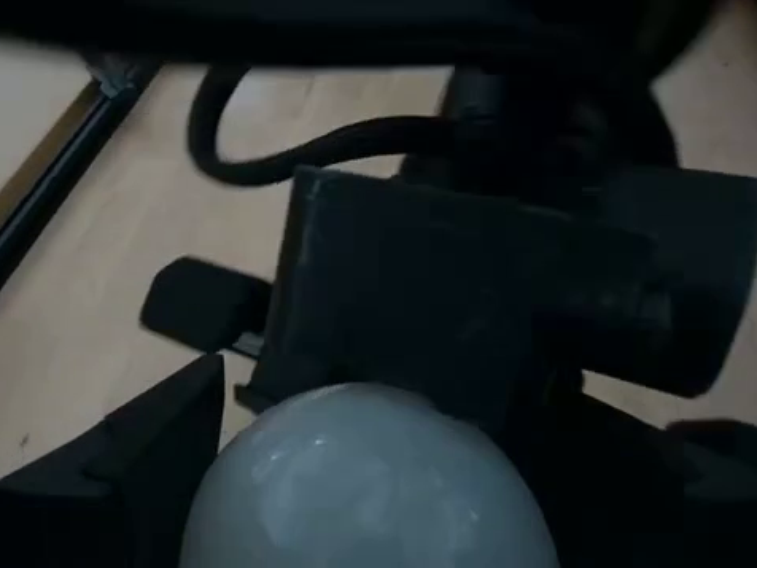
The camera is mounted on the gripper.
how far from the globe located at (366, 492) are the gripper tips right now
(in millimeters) 44 millimeters.
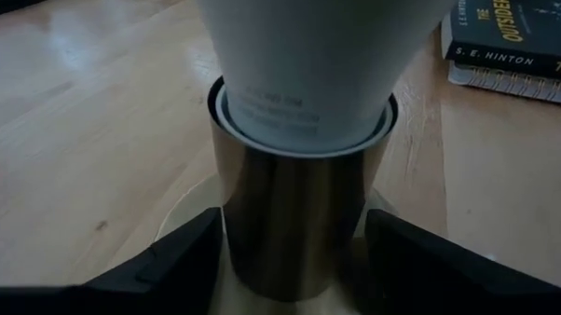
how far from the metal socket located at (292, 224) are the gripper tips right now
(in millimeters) 27 millimeters.
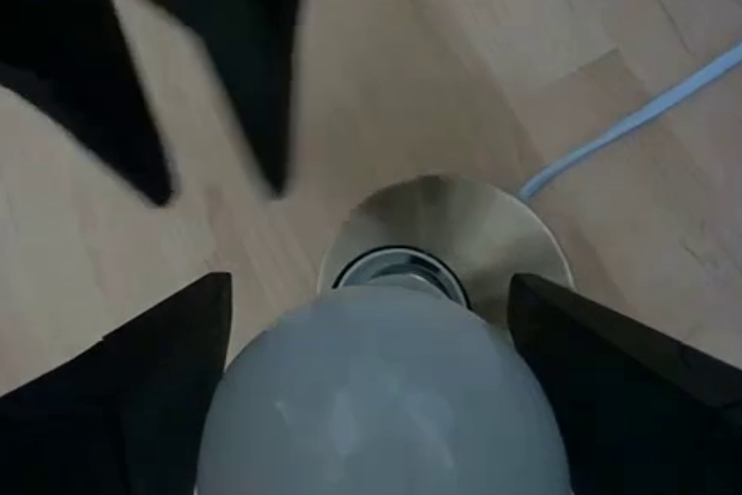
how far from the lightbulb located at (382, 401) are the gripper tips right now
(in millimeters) 35 millimeters.
